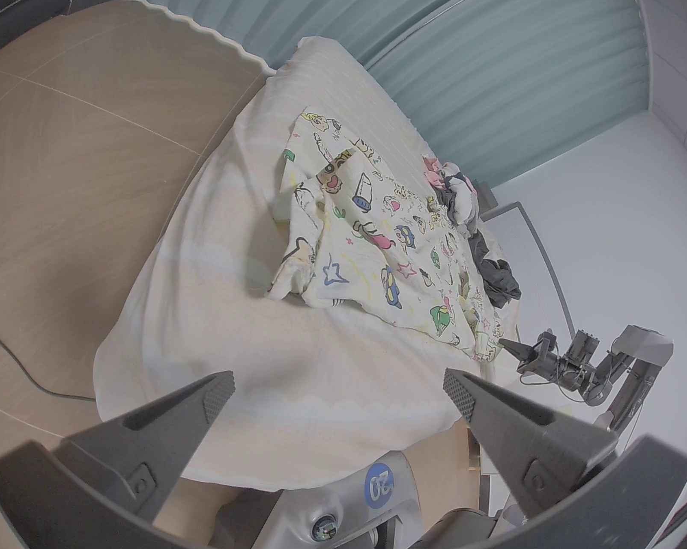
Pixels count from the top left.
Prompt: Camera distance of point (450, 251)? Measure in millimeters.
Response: Somewhere near 548 millimeters.

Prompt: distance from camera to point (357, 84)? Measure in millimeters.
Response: Close to 615 millimeters.

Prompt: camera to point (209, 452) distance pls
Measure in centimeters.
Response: The camera is 9.2 centimeters from point (209, 452).

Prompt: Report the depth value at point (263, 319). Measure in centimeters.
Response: Maybe 13.4 centimeters.

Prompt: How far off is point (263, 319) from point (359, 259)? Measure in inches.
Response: Estimated: 3.8 inches.

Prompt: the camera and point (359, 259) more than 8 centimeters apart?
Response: yep

